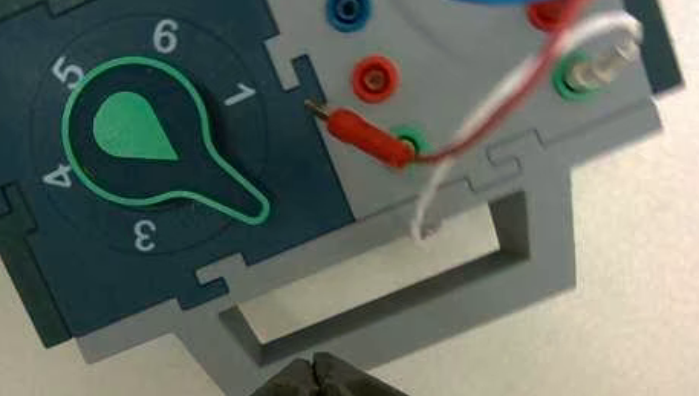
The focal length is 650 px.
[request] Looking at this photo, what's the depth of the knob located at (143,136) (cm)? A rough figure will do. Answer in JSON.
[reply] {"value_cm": 18}
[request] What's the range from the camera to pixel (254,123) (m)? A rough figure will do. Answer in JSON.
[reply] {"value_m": 0.20}
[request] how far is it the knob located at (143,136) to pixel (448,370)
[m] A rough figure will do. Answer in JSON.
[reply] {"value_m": 0.19}
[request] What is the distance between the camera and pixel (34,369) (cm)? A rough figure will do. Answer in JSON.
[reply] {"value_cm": 28}
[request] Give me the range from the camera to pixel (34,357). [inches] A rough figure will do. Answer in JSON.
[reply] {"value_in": 11}
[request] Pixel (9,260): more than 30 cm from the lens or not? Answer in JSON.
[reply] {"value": false}
